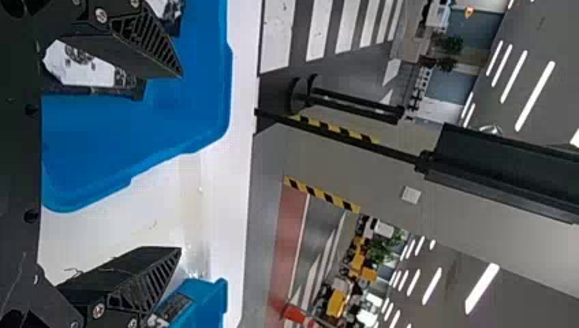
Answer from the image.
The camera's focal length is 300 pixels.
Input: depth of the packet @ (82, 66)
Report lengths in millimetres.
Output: 254
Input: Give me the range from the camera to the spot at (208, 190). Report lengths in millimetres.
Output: 561
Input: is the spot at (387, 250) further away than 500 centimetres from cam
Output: yes
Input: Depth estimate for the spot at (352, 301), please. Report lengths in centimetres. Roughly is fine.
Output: 911
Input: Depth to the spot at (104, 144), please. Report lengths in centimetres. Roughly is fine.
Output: 32
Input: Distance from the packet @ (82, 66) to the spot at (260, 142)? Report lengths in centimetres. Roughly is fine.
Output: 206
